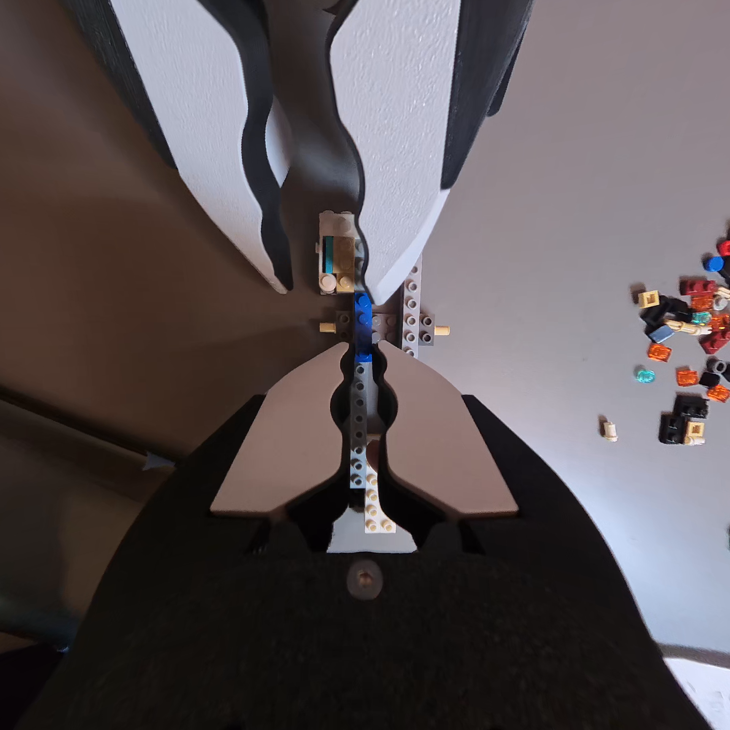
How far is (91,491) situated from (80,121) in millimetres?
172

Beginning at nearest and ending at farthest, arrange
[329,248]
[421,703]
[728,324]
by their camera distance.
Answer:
1. [421,703]
2. [329,248]
3. [728,324]

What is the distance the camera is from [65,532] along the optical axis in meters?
0.146

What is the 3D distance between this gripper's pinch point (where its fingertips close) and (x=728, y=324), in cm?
20.4

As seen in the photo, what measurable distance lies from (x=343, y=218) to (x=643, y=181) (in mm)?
163

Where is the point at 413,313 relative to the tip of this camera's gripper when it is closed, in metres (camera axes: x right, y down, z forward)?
(0.024, -0.017, 0.006)

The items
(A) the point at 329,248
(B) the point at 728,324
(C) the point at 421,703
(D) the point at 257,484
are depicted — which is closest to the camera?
(C) the point at 421,703

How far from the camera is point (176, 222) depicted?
0.489ft

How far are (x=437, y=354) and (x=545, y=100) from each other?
0.456ft

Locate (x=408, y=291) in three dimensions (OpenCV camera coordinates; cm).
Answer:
(2.1, -3.6, 14.9)

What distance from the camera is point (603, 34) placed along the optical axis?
0.153 metres

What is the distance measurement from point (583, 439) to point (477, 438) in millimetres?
137

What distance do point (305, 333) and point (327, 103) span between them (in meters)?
0.112

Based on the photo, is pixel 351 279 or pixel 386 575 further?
pixel 351 279

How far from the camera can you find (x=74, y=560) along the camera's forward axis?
0.484ft

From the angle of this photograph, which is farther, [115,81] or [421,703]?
[115,81]

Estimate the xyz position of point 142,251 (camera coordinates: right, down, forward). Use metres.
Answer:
(-0.108, -0.055, 0.149)

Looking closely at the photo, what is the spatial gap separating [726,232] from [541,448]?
0.510ft

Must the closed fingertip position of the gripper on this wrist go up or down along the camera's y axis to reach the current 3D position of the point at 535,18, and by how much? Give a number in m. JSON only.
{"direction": "up", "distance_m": 0.162}

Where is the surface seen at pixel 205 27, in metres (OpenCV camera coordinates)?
(-0.034, -0.073, 0.066)

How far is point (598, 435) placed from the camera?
176 millimetres

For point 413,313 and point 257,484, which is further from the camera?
point 413,313

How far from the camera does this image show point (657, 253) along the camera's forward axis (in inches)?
6.58

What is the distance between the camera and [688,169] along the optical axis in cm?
16.3

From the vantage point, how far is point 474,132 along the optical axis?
72mm

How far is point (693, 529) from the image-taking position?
0.611 feet

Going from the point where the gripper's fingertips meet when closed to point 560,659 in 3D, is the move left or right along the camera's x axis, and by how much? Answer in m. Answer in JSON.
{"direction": "right", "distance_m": 0.027}
